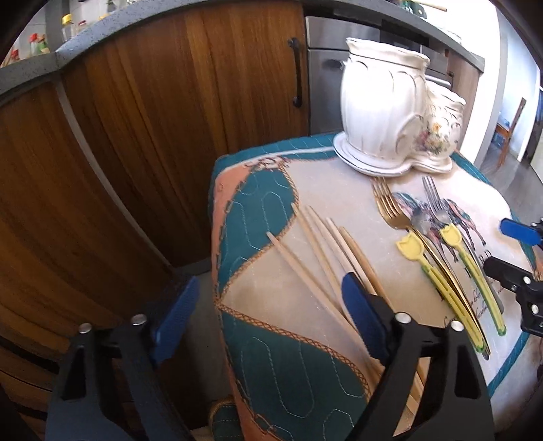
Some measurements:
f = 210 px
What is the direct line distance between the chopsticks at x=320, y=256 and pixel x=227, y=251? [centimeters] 7.8cm
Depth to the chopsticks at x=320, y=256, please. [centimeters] 16.1cm
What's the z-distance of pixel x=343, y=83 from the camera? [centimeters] 16.6cm
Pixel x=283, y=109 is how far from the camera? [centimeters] 38.6cm
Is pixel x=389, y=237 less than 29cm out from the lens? yes
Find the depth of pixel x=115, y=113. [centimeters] 26.4cm
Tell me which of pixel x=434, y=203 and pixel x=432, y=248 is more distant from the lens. pixel x=434, y=203
